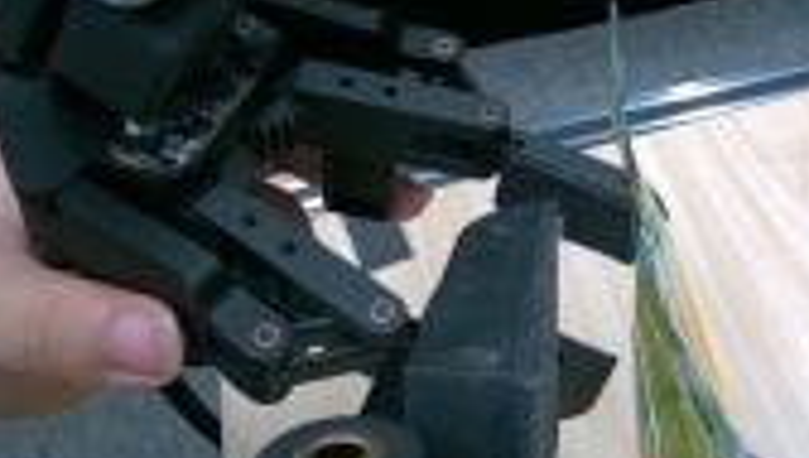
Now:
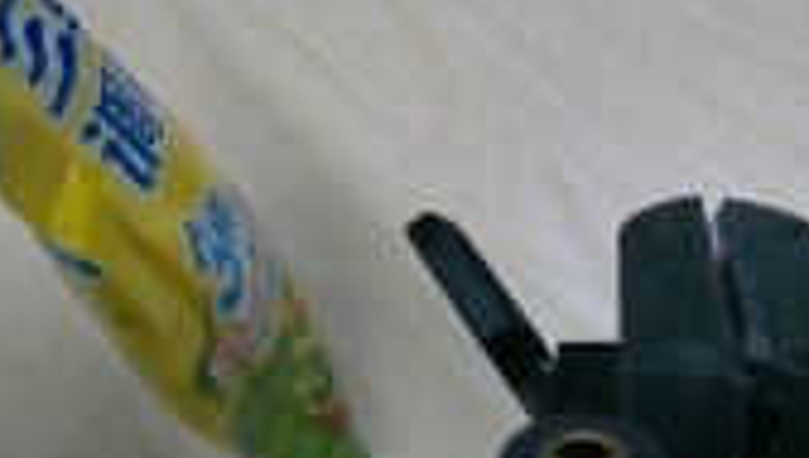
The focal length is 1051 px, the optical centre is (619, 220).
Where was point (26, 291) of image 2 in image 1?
out of view
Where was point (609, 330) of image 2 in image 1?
out of view
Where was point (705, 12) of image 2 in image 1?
out of view
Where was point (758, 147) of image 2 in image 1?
out of view
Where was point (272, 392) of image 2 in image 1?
out of view
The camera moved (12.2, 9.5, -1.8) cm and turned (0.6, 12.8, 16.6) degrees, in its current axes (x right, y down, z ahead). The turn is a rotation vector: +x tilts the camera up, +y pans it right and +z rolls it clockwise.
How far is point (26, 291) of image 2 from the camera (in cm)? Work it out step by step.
Match in image 1: out of view, so can't triangulate
Depth by eye ≈ 34.3 cm
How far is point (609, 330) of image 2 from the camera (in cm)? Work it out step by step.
Match in image 1: out of view, so can't triangulate
Depth by eye ≈ 31.1 cm
